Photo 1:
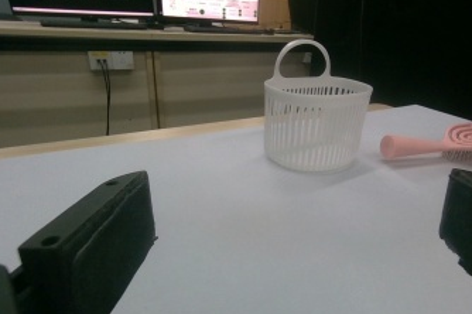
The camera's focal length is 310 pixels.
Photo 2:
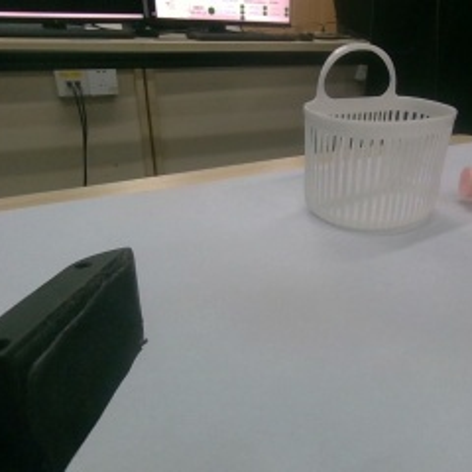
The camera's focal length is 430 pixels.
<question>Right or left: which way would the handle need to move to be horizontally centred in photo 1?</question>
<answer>Left.</answer>
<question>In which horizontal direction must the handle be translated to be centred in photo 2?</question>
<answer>Left.</answer>
